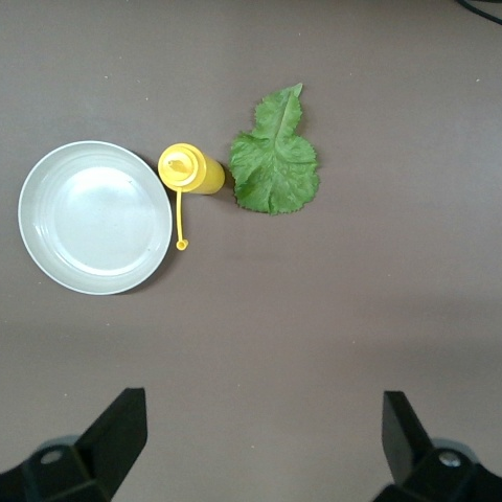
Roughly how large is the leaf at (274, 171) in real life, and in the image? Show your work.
Real size ≈ 14.4 cm
Edge pixels: (261, 103), (283, 213)
Size in the image = √((283 - 261)² + (213 - 103)²) = 112 px
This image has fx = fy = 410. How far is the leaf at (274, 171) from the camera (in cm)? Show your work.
Depth = focal length · real size / size in the image = 410 · 14.4 / 112 = 52.7 cm
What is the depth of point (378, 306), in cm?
56.3
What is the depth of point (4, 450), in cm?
58.5
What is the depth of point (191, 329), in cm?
56.5
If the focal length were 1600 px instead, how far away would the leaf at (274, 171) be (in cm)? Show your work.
Depth = focal length · real size / size in the image = 1600 · 14.4 / 112 = 205.7 cm
